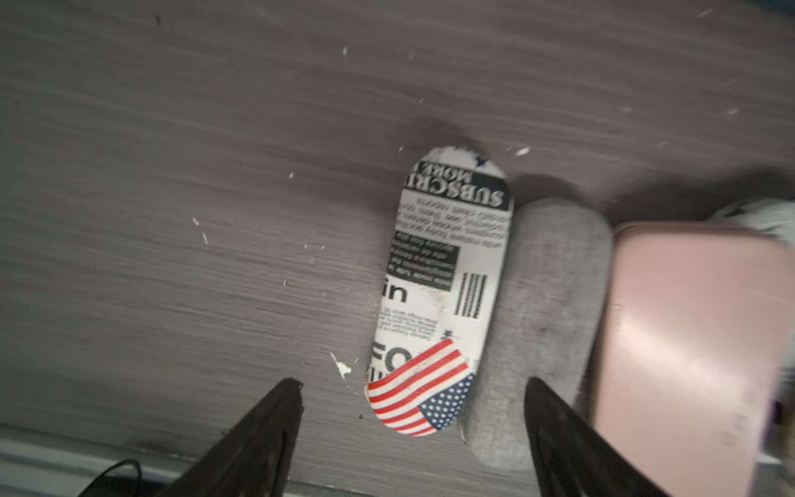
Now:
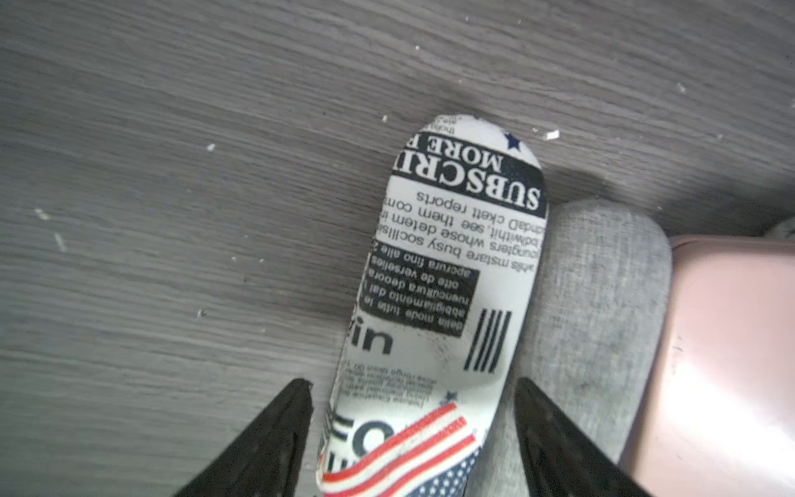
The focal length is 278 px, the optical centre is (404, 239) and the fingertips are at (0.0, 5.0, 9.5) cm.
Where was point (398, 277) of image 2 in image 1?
[408, 251]
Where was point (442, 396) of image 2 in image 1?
[442, 333]
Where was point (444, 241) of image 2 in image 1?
[434, 228]
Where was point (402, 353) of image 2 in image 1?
[413, 302]
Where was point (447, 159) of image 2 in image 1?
[435, 177]
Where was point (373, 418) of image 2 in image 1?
[397, 346]
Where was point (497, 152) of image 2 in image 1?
[468, 170]
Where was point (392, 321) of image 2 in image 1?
[405, 279]
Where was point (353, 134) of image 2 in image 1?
[380, 161]
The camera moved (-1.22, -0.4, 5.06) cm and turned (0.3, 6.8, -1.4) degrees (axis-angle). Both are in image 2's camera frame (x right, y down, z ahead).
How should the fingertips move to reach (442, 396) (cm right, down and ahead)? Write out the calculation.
In image 1: (442, 333)
Lens distortion: small
With the camera's turn undone = (442, 333) rotated by (-0.3, -6.8, 1.4) degrees = (407, 334)
Disparity in y = 334 − 396 = -62 px
Pixels from centre = 334 − 239 = 95 px
Depth = (focal length × move down − pixels from centre × move ahead) ÷ disparity = (278 × (-0.4) − 95 × 5.06) ÷ (-62) = (-111.2 − 480.7) ÷ (-62) = -591.9 ÷ (-62) = 9.5 cm
Right of the camera ≈ 1.3 cm
Down from the camera ≈ 5.1 cm
From the fingertips = (right, down, depth) − fingertips = (1.3, 5.1, 9.5) − (0.0, 5.0, 9.5) = (1.3, 0.1, 0.0) cm
Between the fingers? yes
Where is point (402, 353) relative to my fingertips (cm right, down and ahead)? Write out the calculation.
In image 1: (413, 302)
Lens distortion: small
With the camera's turn undone = (413, 302) rotated by (-0.3, -6.8, 1.4) degrees = (378, 304)
Disparity in y = 304 − 353 = -49 px
Pixels from centre = 304 − 239 = 65 px
Depth = (focal length × move down − pixels from centre × move ahead) ÷ disparity = (278 × (-0.4) − 65 × 5.06) ÷ (-49) = (-111.2 − 328.9) ÷ (-49) = -440.1 ÷ (-49) = 9.0 cm
Right of the camera ≈ -0.1 cm
Down from the camera ≈ 3.5 cm
From the fingertips = (right, down, depth) − fingertips = (-0.1, 3.5, 9.0) − (0.0, 5.0, 9.5) = (-0.1, -1.5, -0.5) cm
Between the fingers? maybe
